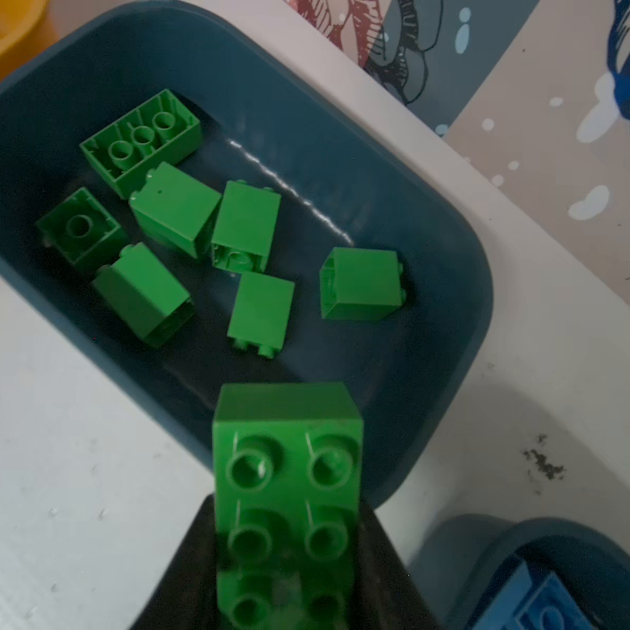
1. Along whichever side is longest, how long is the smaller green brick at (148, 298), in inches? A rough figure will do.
about 2 in
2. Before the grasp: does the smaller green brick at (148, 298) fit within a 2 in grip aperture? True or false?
true
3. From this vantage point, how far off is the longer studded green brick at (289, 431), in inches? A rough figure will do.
about 3 in
